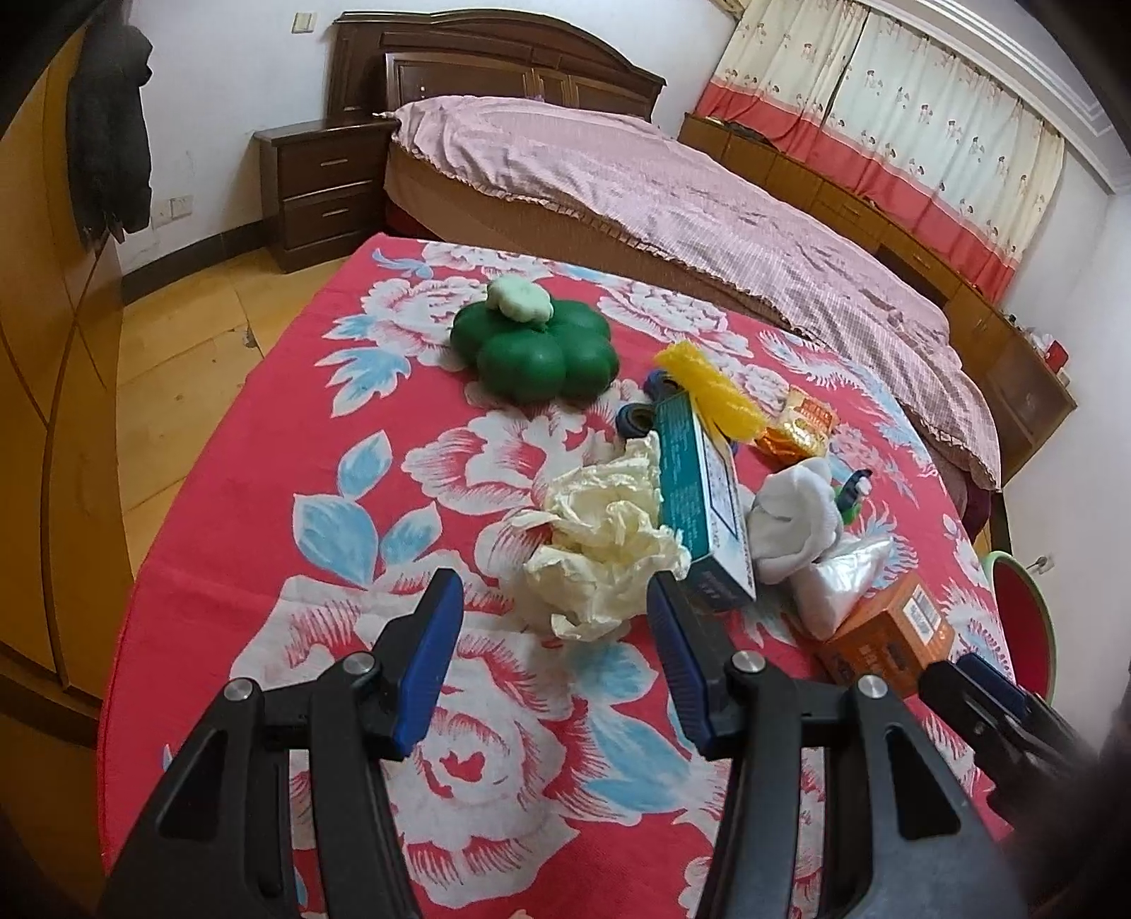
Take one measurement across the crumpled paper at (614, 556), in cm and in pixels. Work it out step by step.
Actual size ~ 5.6 cm
Opposite edges: (572, 471), (642, 613)
Size in the image = sqrt((642 - 572)**2 + (613 - 471)**2) = 158 px
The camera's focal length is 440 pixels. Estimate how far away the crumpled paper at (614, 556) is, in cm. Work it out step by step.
Distance from the camera = focal length * actual size / size in the image = 440 * 5.6 / 158 = 15.6 cm
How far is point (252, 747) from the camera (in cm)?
4.8
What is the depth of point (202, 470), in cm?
15.1
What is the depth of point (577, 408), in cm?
22.9
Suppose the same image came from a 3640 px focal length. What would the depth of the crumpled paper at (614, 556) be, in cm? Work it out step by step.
Distance from the camera = focal length * actual size / size in the image = 3640 * 5.6 / 158 = 129.0 cm
